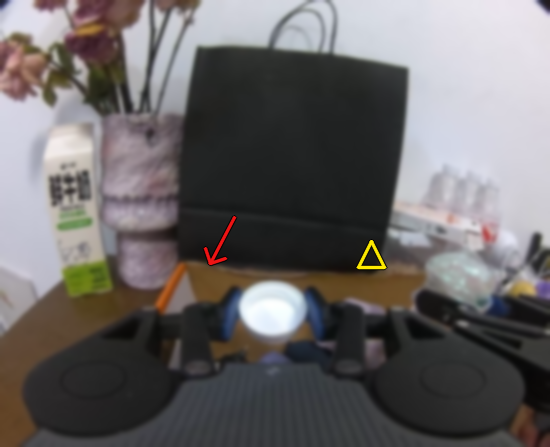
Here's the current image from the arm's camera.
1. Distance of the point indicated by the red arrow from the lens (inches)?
12.3 inches
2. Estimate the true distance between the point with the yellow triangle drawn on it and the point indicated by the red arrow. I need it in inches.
8.0 inches
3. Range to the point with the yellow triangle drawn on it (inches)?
12.0 inches
